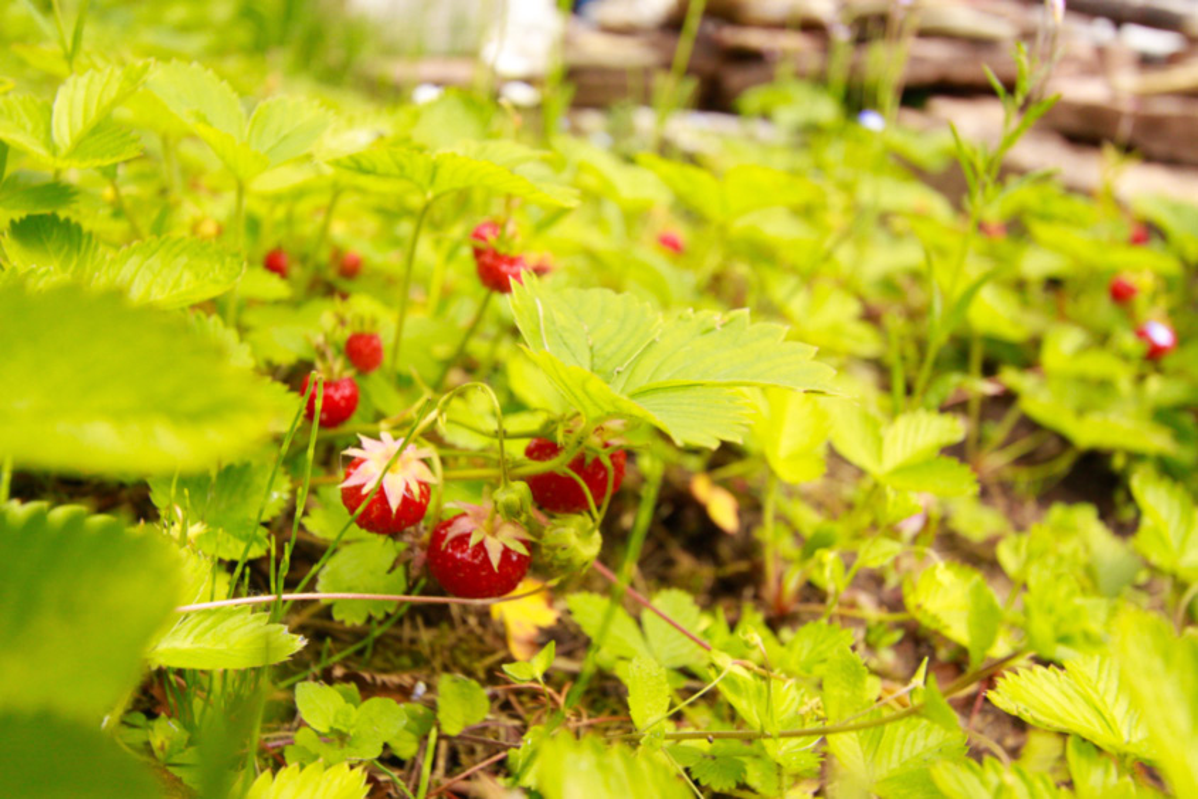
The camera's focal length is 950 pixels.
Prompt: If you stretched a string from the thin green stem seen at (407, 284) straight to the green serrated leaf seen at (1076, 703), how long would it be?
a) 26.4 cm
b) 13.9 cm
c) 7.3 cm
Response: b

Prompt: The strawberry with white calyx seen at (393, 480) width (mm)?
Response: 14 mm

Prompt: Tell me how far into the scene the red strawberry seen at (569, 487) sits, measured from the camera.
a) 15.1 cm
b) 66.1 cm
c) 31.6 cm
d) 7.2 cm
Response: a

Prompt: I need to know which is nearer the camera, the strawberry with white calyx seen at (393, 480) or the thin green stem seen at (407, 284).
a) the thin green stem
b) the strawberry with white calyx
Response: b

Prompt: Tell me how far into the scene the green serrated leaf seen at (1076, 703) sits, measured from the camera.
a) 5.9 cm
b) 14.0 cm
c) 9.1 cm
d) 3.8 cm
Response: b

